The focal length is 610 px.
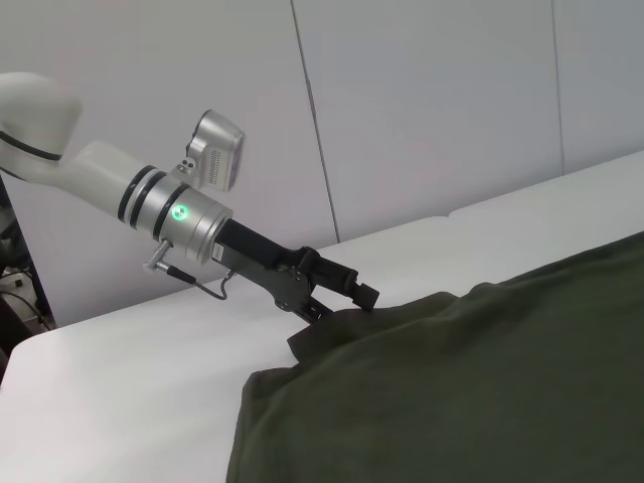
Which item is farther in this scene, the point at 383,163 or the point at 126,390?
the point at 383,163

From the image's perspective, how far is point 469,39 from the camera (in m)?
0.87

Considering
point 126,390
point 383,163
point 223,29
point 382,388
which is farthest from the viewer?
point 383,163

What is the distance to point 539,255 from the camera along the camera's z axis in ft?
2.26

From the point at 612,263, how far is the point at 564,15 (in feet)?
1.47

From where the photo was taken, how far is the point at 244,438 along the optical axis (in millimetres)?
464

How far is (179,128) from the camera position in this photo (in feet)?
2.58

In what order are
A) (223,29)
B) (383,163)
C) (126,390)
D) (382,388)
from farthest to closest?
(383,163)
(223,29)
(126,390)
(382,388)

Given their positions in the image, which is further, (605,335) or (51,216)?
(51,216)

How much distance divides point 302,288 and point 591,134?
24.95 inches

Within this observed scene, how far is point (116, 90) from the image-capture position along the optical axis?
74.9 cm

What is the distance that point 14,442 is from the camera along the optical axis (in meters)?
0.54

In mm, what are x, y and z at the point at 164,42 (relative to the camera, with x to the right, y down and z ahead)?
(-199, -244, 748)

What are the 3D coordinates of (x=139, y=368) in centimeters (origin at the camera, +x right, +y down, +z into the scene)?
(-19.3, 12.9, 62.9)

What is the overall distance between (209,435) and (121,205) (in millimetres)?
212

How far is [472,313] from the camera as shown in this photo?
1.876ft

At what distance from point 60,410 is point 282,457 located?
26.3 cm

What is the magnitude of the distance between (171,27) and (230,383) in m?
0.44

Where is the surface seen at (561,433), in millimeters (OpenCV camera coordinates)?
(152, 123, 399)

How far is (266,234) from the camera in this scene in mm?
862

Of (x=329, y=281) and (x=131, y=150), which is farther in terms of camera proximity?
(x=131, y=150)

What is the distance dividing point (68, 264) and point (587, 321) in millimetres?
623

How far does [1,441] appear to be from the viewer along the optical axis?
54.5cm
